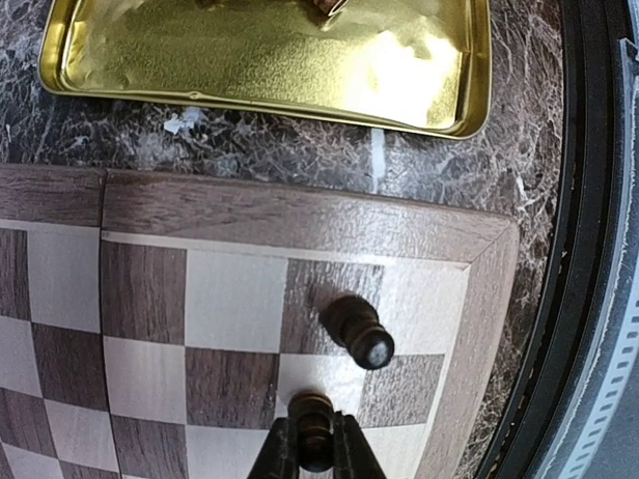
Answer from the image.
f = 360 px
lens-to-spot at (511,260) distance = 11.9 centimetres
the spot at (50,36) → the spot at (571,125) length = 23.8 centimetres
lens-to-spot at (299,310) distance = 10.7 centimetres
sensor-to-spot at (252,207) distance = 10.0 centimetres
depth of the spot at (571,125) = 14.6 centimetres
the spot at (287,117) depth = 12.4 centimetres
